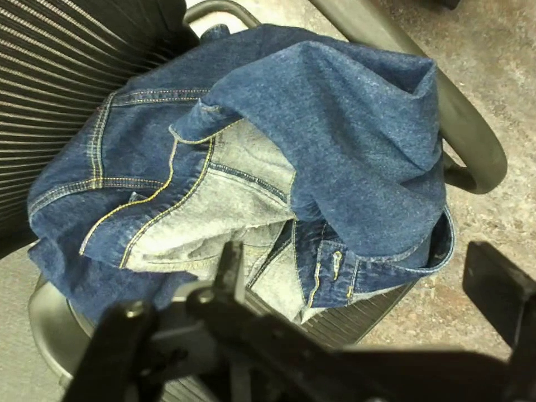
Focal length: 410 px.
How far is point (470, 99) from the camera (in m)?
0.932
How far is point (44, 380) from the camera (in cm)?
113.1
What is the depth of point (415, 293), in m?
1.029
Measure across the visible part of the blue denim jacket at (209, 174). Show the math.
Physical size ~ 38.0 cm
Endpoints: (32, 187), (442, 159)
Size in the image = sqrt((442 - 32)**2 + (187 - 159)**2) = 411 px
